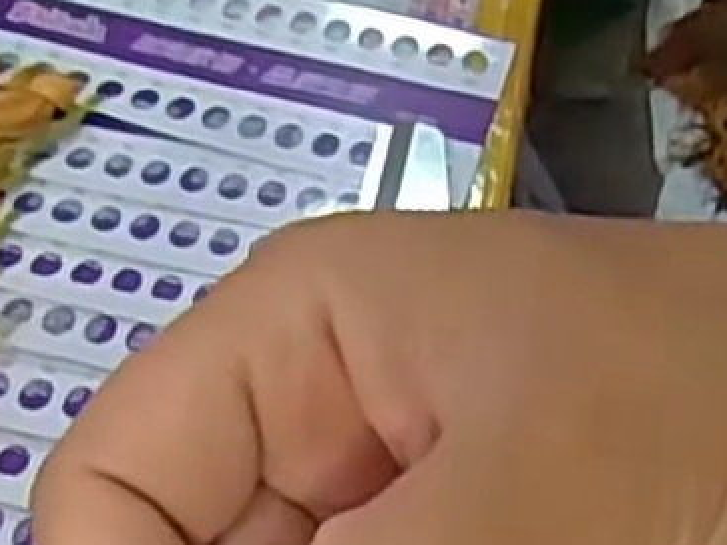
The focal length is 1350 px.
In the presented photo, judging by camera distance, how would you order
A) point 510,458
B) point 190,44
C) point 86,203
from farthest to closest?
point 190,44, point 86,203, point 510,458

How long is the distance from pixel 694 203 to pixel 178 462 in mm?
1143

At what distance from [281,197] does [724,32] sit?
3.250 ft

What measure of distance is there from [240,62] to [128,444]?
34.7 centimetres

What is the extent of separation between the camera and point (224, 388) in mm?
167

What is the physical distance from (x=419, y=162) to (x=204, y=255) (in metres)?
0.08

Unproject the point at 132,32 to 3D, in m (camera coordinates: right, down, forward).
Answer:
(-0.087, -0.090, 0.504)

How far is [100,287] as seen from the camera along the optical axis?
0.43 metres

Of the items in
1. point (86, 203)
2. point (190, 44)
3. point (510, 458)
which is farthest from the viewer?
point (190, 44)

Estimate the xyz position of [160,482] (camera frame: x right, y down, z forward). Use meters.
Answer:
(-0.024, 0.025, 0.164)

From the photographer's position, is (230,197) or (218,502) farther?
(230,197)

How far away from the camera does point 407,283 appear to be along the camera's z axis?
0.17m

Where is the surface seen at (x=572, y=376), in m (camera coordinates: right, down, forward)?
(0.024, 0.012, 0.158)

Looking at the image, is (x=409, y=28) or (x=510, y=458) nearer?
(x=510, y=458)

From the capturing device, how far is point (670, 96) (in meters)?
1.31

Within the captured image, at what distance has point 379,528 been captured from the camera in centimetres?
14.6

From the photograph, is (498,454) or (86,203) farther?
(86,203)

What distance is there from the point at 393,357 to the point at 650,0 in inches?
52.06

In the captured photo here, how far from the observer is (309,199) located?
1.516ft

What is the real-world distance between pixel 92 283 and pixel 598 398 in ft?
0.98

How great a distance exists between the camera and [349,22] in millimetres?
509

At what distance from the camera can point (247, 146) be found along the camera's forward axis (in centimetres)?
47.0

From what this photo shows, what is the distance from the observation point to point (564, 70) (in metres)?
1.28
